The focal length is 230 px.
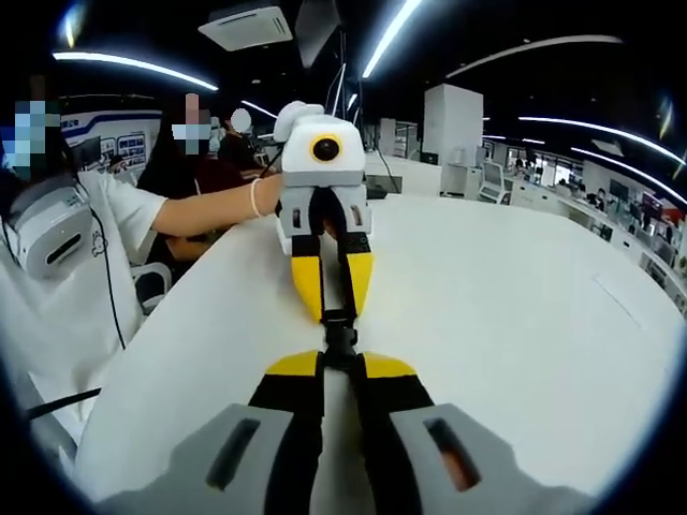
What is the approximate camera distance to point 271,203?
298 mm

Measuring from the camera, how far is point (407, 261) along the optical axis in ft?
0.803

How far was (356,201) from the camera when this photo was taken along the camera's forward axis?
0.652ft

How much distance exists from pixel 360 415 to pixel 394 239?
0.240m

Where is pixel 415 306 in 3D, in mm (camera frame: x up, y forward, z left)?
(-41, 175, -60)

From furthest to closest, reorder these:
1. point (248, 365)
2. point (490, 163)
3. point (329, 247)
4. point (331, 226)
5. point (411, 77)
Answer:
point (411, 77) > point (490, 163) > point (329, 247) > point (331, 226) > point (248, 365)

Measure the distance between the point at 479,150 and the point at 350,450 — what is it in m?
4.474

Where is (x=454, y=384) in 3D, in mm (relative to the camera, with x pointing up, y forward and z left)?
(-77, 107, -66)

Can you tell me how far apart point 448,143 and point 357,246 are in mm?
4857

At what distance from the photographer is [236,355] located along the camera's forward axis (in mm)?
124

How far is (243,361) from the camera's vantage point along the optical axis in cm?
12.1

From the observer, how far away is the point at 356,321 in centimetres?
16.1

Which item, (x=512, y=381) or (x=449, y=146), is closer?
(x=512, y=381)

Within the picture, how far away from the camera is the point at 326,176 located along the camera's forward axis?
0.177 metres

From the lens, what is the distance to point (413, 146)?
16.909ft

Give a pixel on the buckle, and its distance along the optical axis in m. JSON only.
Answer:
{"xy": [339, 333], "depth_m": 0.139}

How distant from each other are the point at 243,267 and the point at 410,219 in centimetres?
28.5
